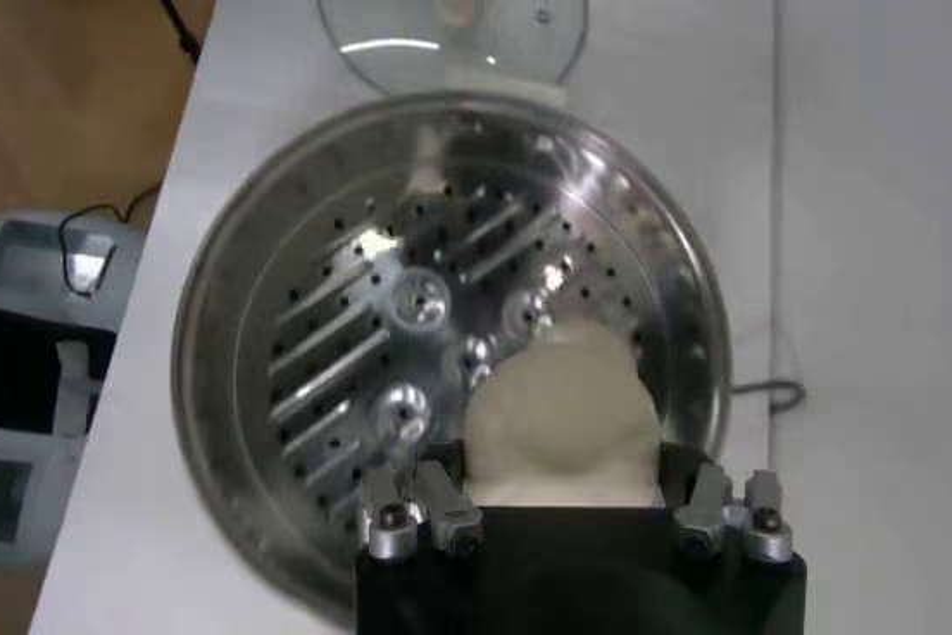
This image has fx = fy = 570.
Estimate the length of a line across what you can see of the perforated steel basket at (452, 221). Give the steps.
Physical span ≈ 29.3 cm
Edges: (182, 443), (682, 213)
Apparent span = √((682 − 182)² + (443 − 213)²) = 550 px
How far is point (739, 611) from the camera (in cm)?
12.7
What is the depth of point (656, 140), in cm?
60.3
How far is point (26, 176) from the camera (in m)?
1.208
